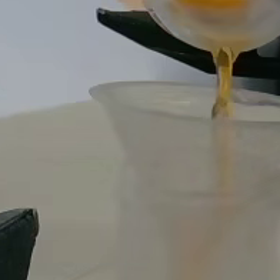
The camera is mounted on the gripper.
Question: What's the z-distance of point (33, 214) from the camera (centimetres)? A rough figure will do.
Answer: About 10 centimetres.

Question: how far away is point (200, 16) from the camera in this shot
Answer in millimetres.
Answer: Looks like 175 millimetres.

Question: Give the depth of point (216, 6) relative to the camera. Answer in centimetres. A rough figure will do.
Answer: It's about 17 centimetres away.

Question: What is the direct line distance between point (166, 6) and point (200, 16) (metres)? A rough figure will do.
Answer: They're about 0.01 metres apart.

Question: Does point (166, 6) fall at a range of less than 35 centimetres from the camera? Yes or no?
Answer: yes

